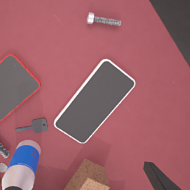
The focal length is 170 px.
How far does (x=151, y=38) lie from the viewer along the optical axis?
271 mm

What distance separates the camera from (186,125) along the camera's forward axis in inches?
13.13

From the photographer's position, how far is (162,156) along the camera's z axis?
34.7 centimetres

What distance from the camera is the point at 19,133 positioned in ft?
0.93

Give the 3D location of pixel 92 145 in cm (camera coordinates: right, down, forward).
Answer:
(-0.7, 9.3, 31.4)

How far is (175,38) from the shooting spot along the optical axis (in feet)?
2.47

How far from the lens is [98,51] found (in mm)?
262

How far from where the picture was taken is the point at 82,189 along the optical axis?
0.925 ft

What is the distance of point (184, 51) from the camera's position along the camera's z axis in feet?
2.52

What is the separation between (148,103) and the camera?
0.31 meters
